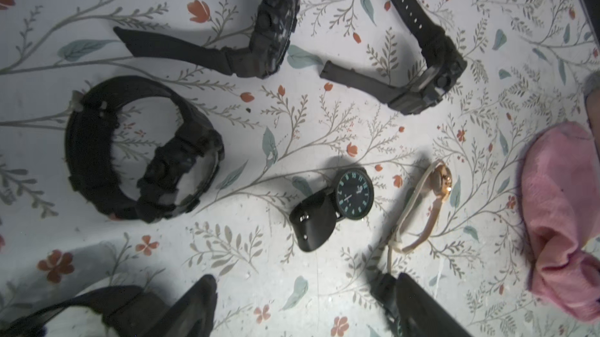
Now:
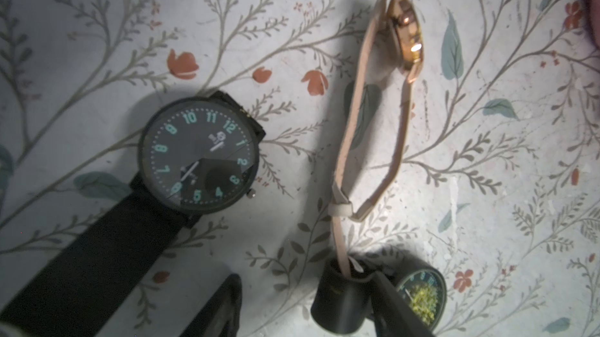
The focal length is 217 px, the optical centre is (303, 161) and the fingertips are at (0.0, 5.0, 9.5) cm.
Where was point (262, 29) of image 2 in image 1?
[385, 149]
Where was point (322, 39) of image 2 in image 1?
[406, 164]
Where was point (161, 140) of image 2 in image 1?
[342, 180]
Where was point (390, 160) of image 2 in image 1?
[420, 233]
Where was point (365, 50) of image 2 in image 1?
[424, 178]
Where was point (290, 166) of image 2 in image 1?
[375, 214]
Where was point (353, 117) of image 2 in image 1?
[410, 204]
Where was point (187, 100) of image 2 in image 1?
[353, 167]
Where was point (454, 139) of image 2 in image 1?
[447, 237]
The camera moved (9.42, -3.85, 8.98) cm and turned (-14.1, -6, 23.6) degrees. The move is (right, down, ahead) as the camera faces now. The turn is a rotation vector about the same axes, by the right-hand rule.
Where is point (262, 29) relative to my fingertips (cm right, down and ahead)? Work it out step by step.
In image 1: (385, 149)
Lens distortion: small
Without the rotation = (385, 149) rotated by (14.1, 6, -23.6) degrees = (393, 52)
Parallax in x = 393 − 262 = 131 px
Pixels from centre = 393 − 303 = 90 px
Depth = (focal length × move right − pixels from centre × move ahead) ÷ parallax = (217 × 9.42 − 90 × 8.98) ÷ 131 = (2044.14 − 808.2) ÷ 131 = 1235.94 ÷ 131 = 9.4 cm
Right of the camera ≈ -1.8 cm
Down from the camera ≈ -5.4 cm
Offset = (right, down, depth) − fingertips = (-1.8, -5.4, 9.4) − (0.0, 5.0, 9.5) = (-1.8, -10.4, -0.1) cm
If I closed now, would that point be between the fingertips? no
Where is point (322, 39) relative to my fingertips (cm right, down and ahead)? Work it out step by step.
In image 1: (406, 164)
Lens distortion: small
Without the rotation = (406, 164) rotated by (14.1, 6, -23.6) degrees = (421, 58)
Parallax in x = 421 − 322 = 99 px
Pixels from centre = 421 − 303 = 118 px
Depth = (focal length × move right − pixels from centre × move ahead) ÷ parallax = (217 × 9.42 − 118 × 8.98) ÷ 99 = (2044.14 − 1059.64) ÷ 99 = 984.5 ÷ 99 = 9.9 cm
Right of the camera ≈ 0.9 cm
Down from the camera ≈ -5.3 cm
Offset = (right, down, depth) − fingertips = (0.9, -5.3, 9.9) − (0.0, 5.0, 9.5) = (0.9, -10.3, 0.4) cm
If I closed now, would that point be between the fingertips? no
